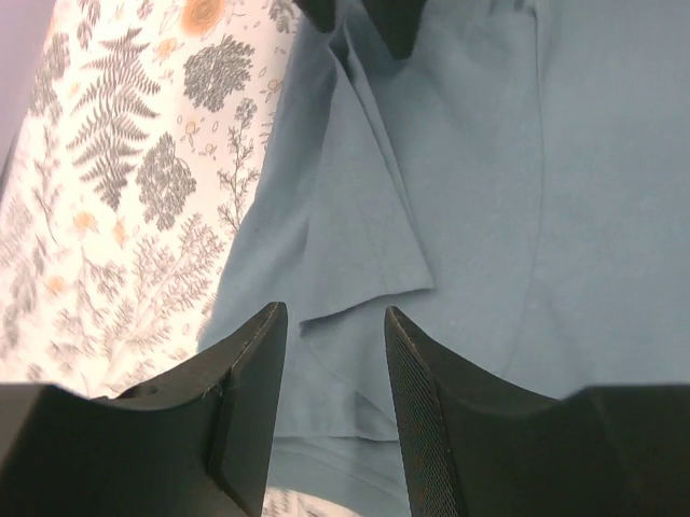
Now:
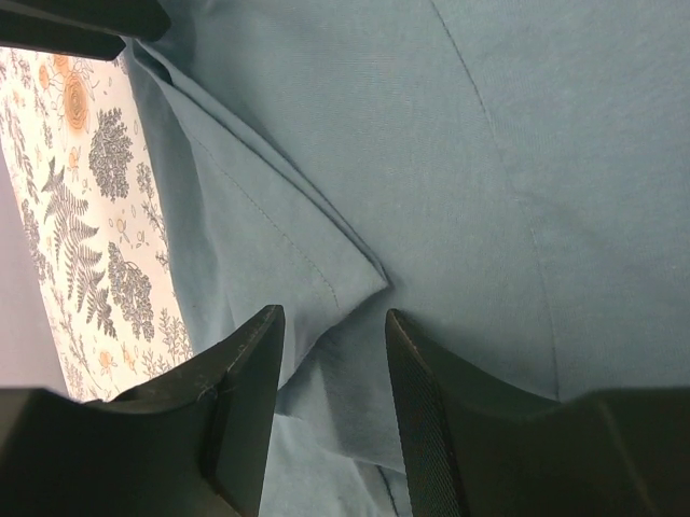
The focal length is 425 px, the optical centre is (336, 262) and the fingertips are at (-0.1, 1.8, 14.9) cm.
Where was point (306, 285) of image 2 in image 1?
[375, 261]
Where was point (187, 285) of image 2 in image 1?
[261, 213]
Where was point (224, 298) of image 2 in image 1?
[294, 238]
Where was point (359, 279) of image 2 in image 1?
[420, 272]
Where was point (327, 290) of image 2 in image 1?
[390, 271]
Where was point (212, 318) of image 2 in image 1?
[266, 245]
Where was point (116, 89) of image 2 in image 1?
[260, 34]
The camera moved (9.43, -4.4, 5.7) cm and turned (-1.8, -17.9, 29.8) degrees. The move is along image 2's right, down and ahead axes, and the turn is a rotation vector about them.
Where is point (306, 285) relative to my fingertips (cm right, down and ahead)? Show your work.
Match in image 1: (375, 261)
Lens distortion: small
Without the rotation = (375, 261) rotated by (1.8, 17.9, -29.8) degrees = (501, 191)
Disparity in x = 501 - 306 = 195 px
Pixels from centre = 501 - 336 = 165 px
Depth = (focal length · move right - pixels from centre · move ahead) / disparity = (425 · 9.43 - 165 · 5.7) / 195 = (4007.75 - 940.5) / 195 = 3067.25 / 195 = 15.7 cm
Right of the camera = (x - centre x) · depth / focal length = (306 - 336) · 15.7 / 425 = -1.1 cm
Down from the camera = (y - centre y) · depth / focal length = (285 - 262) · 15.7 / 425 = 0.8 cm
From the fingertips = (right, down, depth) - fingertips = (-1.1, 0.8, 15.7) - (-0.1, 1.8, 14.9) = (-1.0, -1.0, 0.8) cm
If I closed now, would that point be between the fingertips? maybe
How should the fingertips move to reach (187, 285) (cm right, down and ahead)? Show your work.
Match in image 1: (261, 213)
Lens distortion: small
Without the rotation = (261, 213) rotated by (1.8, 17.9, -29.8) degrees = (371, 210)
Disparity in x = 371 - 187 = 184 px
Pixels from centre = 371 - 336 = 35 px
Depth = (focal length · move right - pixels from centre · move ahead) / disparity = (425 · 9.43 - 35 · 5.7) / 184 = (4007.75 - 199.5) / 184 = 3808.25 / 184 = 20.7 cm
Right of the camera = (x - centre x) · depth / focal length = (187 - 336) · 20.7 / 425 = -7.3 cm
Down from the camera = (y - centre y) · depth / focal length = (285 - 262) · 20.7 / 425 = 1.1 cm
From the fingertips = (right, down, depth) - fingertips = (-7.3, 1.1, 20.7) - (-0.1, 1.8, 14.9) = (-7.2, -0.7, 5.8) cm
If I closed now, would that point be between the fingertips? no
